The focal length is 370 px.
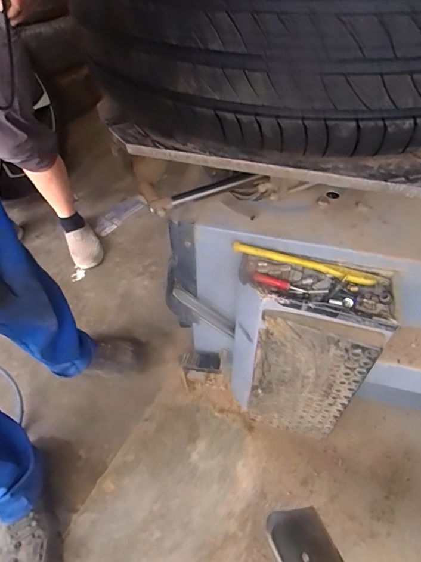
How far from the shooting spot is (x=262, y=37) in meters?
0.295

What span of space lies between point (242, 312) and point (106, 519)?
20.87 inches

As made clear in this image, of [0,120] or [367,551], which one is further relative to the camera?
[0,120]

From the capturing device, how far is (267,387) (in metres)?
0.729

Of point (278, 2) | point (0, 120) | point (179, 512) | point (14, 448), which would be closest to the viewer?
point (278, 2)

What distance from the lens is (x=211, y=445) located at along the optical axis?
0.868 metres

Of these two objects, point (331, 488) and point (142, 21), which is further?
point (331, 488)

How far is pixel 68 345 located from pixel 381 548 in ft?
2.556

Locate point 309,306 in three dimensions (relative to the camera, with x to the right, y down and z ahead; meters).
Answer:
(0.150, 0.038, 0.558)

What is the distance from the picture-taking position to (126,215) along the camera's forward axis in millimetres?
1492

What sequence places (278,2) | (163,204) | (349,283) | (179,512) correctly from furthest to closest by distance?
(179,512) → (349,283) → (163,204) → (278,2)

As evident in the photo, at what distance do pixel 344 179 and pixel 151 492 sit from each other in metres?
0.756

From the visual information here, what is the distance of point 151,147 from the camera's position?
0.470 metres

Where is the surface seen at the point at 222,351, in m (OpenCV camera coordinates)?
(0.028, 0.172, 0.898)

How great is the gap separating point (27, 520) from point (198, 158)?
750 millimetres

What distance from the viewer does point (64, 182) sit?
45.61 inches

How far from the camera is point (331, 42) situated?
288mm

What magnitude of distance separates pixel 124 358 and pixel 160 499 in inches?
13.42

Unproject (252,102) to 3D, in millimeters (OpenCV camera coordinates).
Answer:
(38, -161, 334)

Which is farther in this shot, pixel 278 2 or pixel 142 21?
pixel 142 21

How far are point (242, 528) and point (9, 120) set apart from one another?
1.069 meters

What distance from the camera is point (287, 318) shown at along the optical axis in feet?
1.892

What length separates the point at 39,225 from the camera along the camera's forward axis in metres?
1.420
